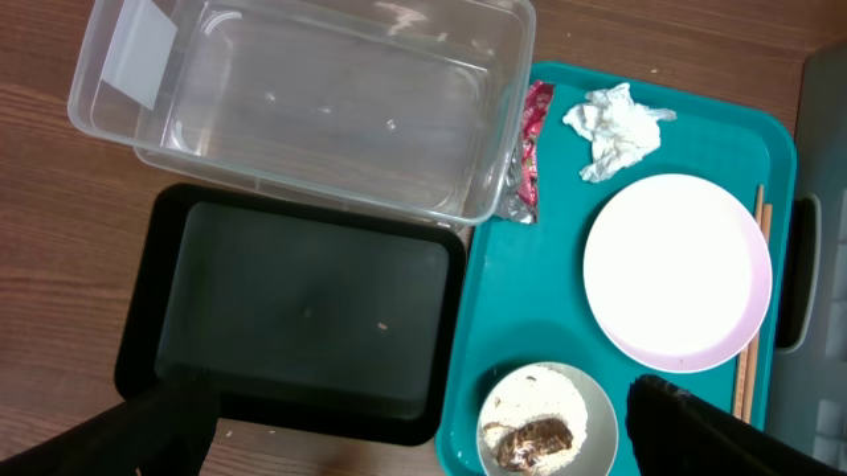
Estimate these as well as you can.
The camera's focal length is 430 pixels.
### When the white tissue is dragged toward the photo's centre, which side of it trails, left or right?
right

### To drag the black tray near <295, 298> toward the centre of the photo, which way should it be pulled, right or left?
right

